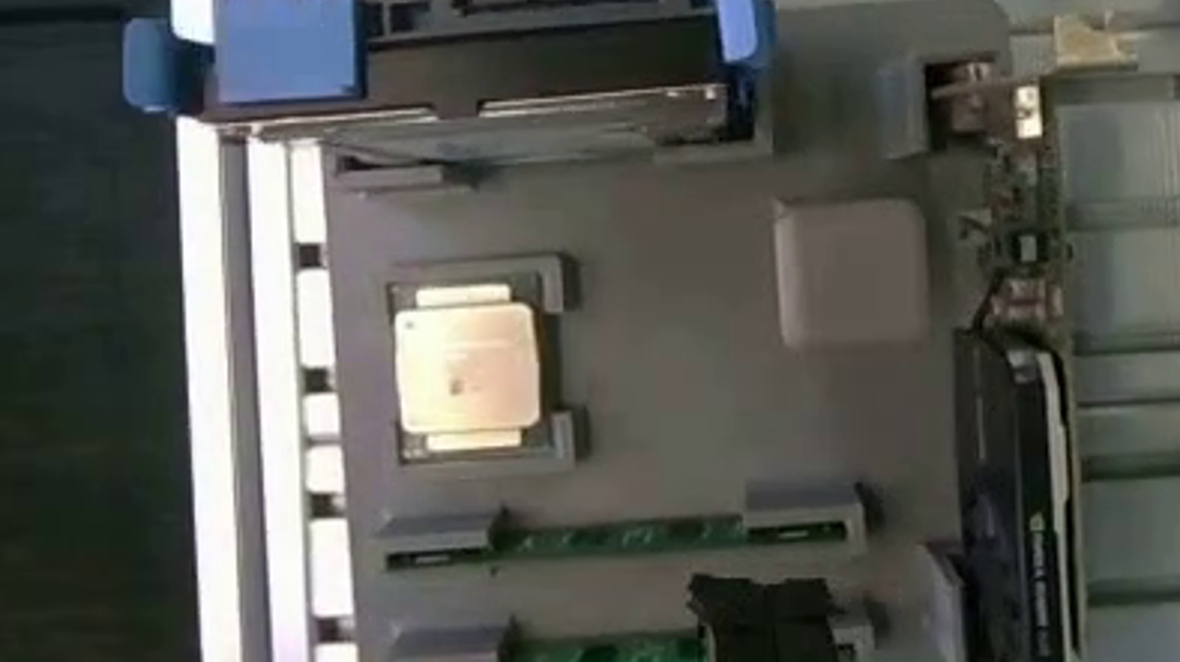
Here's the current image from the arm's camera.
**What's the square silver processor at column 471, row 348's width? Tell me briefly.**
1.7in or so.

